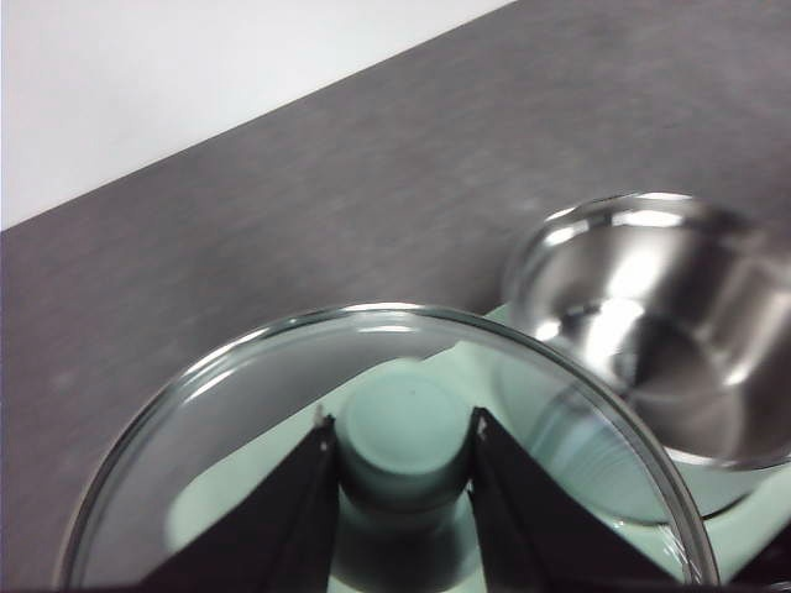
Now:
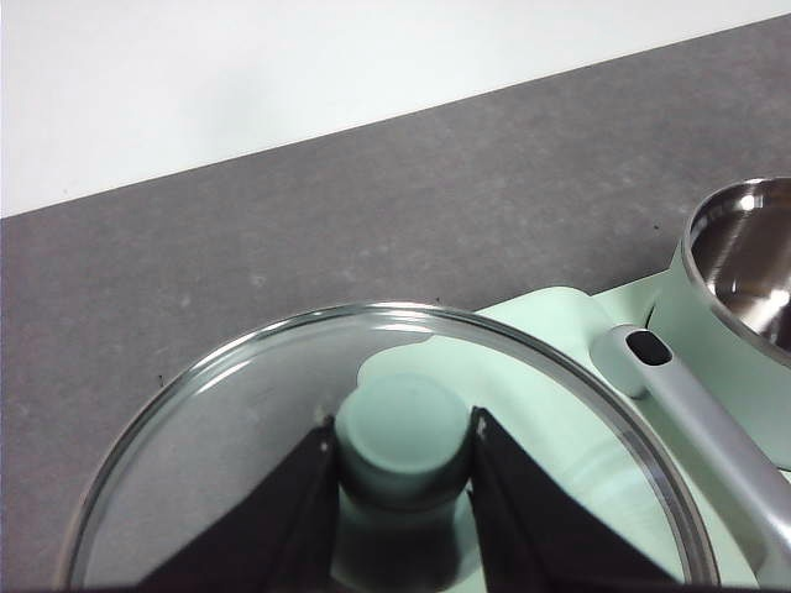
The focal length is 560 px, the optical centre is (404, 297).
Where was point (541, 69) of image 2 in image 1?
[366, 59]
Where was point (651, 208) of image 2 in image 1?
[496, 209]
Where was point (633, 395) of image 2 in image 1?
hidden
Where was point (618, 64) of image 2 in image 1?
[447, 41]
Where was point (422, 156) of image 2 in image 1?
[243, 185]
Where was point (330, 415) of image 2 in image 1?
moved
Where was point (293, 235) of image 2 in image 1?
[96, 314]
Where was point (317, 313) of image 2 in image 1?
moved
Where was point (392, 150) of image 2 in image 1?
[207, 182]
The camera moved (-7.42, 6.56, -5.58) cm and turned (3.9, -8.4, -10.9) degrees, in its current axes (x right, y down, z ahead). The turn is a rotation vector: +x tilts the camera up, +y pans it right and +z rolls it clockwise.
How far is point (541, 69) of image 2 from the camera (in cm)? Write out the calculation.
Same point in image 1: (366, 59)
Lens distortion: small
Corrected for the turn = (366, 59) rotated by (-3.9, 8.4, 10.9) degrees = (489, 106)
Disparity in x = 489 - 541 = -52 px
Pixels from centre = 489 - 404 = 85 px
Depth = (focal length * move right - pixels from centre * move ahead) / disparity = (560 * (-7.42) - 85 * (-5.58)) / (-52) = (-4155.2 - (-474.3)) / (-52) = -3680.9 / (-52) = 70.8 cm
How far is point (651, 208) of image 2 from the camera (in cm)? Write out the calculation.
Same point in image 1: (496, 209)
Lens distortion: small
Corrected for the turn = (496, 209) rotated by (-3.9, 8.4, 10.9) degrees = (594, 272)
Disparity in y = 272 - 208 = 64 px
Pixels from centre = 272 - 297 = -25 px
Depth = (focal length * move down - pixels from centre * move ahead) / disparity = (560 * 6.56 - (-25) * (-5.58)) / 64 = (3673.6 - 139.5) / 64 = 3534.1 / 64 = 55.2 cm
